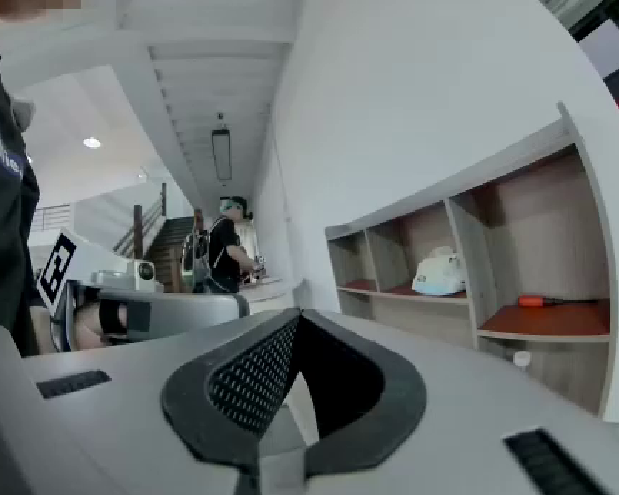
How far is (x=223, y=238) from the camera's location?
1362 mm

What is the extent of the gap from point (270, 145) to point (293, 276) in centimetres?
139.9

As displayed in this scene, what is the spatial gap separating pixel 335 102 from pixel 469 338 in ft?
3.51

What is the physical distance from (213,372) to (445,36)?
72.1cm

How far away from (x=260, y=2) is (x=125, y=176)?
4221 millimetres

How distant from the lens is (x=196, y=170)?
2.72 metres

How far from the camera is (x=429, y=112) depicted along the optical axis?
47.5cm

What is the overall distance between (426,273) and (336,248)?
481 millimetres

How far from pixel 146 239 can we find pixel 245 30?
13.415 feet

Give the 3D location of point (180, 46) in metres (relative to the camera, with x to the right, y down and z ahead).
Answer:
(-0.972, -1.438, 1.009)

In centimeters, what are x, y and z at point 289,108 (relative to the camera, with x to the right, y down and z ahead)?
(-15.3, -107.0, 143.9)

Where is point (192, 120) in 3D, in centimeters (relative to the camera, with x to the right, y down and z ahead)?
(-123.5, -126.9, 181.0)

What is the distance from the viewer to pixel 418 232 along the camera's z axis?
627 mm

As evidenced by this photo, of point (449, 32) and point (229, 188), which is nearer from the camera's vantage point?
point (449, 32)

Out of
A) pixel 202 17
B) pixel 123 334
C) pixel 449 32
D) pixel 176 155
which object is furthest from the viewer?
pixel 176 155

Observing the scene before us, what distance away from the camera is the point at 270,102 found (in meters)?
1.82

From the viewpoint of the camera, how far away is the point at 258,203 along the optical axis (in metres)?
3.14

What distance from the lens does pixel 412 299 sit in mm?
531

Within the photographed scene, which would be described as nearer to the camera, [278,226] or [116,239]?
[278,226]

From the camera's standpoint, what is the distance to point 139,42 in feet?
2.47

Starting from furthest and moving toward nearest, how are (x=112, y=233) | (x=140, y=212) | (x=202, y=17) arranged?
(x=140, y=212), (x=112, y=233), (x=202, y=17)

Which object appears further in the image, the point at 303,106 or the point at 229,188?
the point at 229,188

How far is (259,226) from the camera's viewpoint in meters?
3.34
